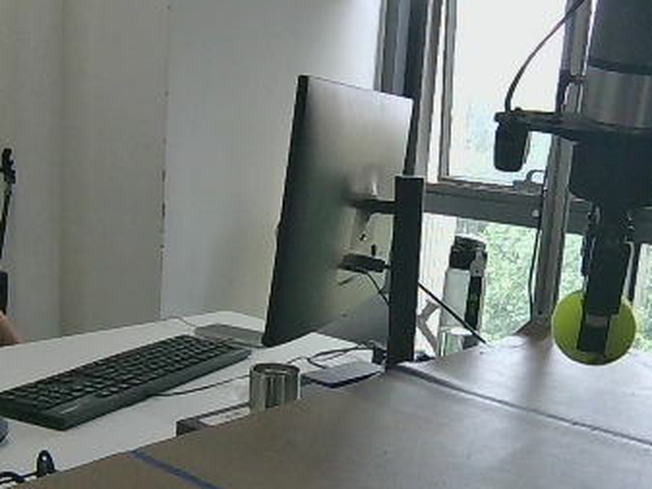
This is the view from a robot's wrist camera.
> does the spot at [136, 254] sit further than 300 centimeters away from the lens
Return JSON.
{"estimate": false}
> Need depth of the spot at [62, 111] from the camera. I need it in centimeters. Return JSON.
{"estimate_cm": 267.4}
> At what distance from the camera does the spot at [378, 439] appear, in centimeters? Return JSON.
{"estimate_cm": 86.3}
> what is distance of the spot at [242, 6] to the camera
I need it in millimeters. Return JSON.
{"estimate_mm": 2634}
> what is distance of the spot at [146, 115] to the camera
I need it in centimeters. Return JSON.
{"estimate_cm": 248.5}
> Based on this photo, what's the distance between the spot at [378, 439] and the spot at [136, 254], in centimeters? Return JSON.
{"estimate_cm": 178.8}
